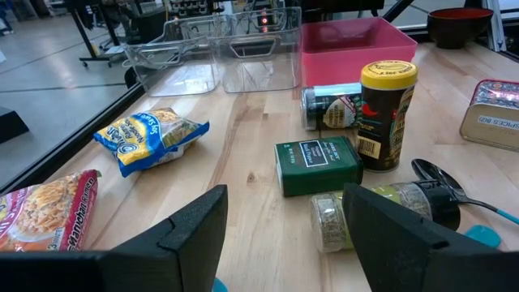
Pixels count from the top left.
Q: To get to the yellow-lidded jar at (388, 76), does the herb shaker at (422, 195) need to travel up or down in the frame?
A: up
Q: What's the sideways direction that gets the gripper in line with the packet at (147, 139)?
A: left
Q: From the camera's perspective, does the hand sit right or left of the yellow-lidded jar?
A: left
Q: relative to the green tin at (319, 162), is the herb shaker left or right in the picture?
A: right
Q: does moving the yellow-lidded jar to the packet mean bringing it closer to the camera or farther from the camera?
A: farther
